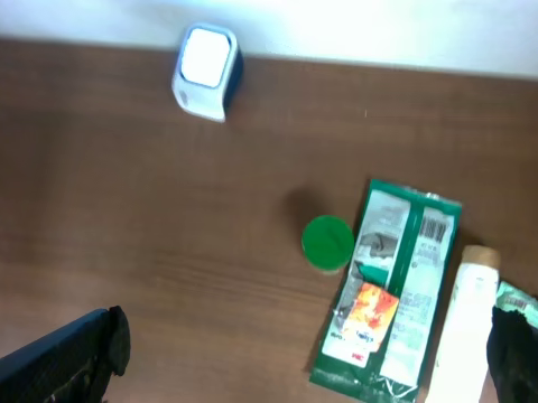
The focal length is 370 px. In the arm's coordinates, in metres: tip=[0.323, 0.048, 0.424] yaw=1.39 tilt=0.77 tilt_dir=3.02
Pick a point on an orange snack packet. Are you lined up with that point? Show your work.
Orange snack packet: at (365, 325)
Where the gripper would land if lowered vertically: (316, 328)
Offset right in the picture ≈ 0.064 m
Offset up in the picture ≈ 0.005 m
Picture right, in the arm's axes = (cos(yaw), sin(yaw)) = (cos(1.39), sin(1.39)) = (0.180, 0.984)
Picture up, in the arm's axes = (-sin(yaw), cos(yaw)) = (-0.984, 0.180)
Move = offset right × picture right + offset up × picture up = 0.064 × (0.180, 0.984) + 0.005 × (-0.984, 0.180) = (0.007, 0.064) m
Target = tip + move = (0.323, 0.048) + (0.007, 0.064) = (0.330, 0.112) m
Distance to move = √(0.007² + 0.064²) = 0.064 m
Lined up (within 0.02 m)? 0.064 ≥ 0.02, so no
